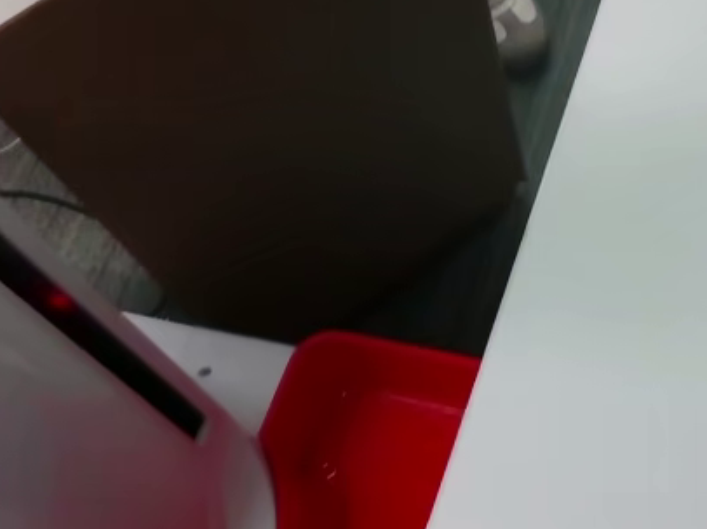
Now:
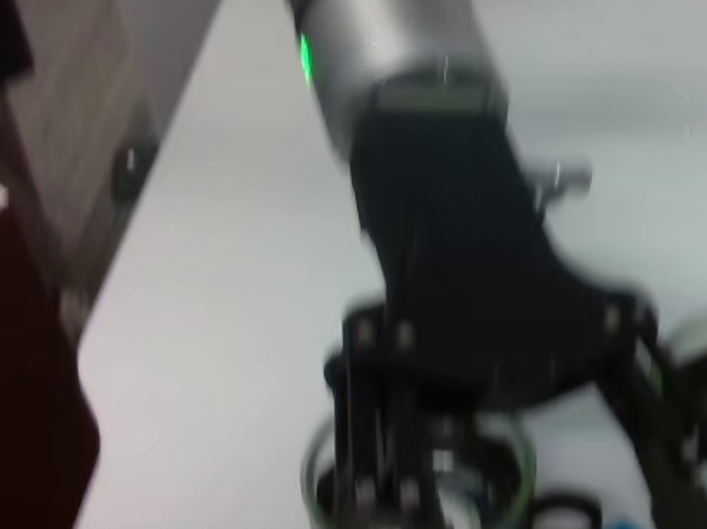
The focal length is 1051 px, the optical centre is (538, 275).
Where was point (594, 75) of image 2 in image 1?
out of view
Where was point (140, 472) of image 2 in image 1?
out of view
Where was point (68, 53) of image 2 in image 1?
out of view
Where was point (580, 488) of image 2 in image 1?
out of view
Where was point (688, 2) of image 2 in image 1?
out of view
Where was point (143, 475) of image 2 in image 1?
out of view
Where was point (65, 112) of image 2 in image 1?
out of view
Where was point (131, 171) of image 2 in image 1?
out of view
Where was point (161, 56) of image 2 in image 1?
out of view
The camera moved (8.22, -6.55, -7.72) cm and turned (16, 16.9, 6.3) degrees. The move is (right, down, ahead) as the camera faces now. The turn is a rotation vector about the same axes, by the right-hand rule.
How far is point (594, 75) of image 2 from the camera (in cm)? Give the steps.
Match in image 1: out of view, so can't triangulate
Estimated depth: about 57.4 cm
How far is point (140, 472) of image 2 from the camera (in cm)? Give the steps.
Match in image 1: out of view, so can't triangulate
Estimated depth: about 38.9 cm
